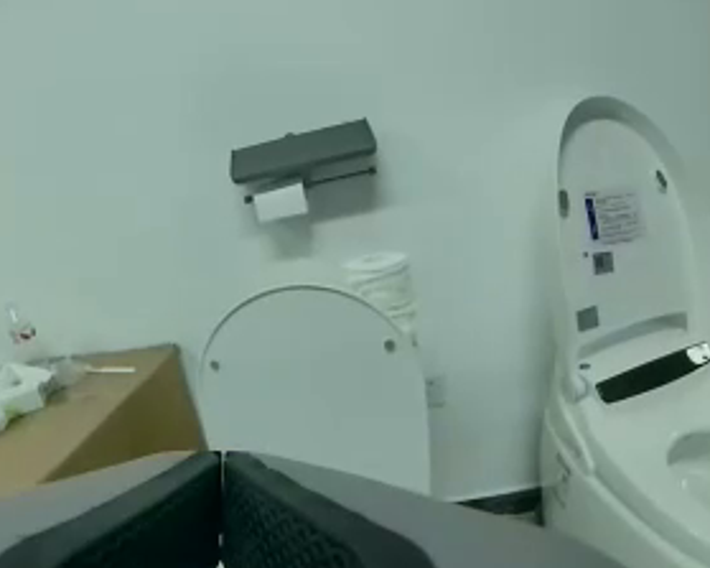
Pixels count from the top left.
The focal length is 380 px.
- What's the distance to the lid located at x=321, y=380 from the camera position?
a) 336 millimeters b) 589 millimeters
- b
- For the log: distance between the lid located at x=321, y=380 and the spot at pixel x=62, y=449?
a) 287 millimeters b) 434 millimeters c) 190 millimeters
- b
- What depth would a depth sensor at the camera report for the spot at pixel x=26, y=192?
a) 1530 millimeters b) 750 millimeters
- b
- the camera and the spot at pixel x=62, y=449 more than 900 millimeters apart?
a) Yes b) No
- b
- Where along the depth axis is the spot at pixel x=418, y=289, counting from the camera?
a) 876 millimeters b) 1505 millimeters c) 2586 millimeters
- a
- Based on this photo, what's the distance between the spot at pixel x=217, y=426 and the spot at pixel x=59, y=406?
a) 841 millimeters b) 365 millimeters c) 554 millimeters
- b
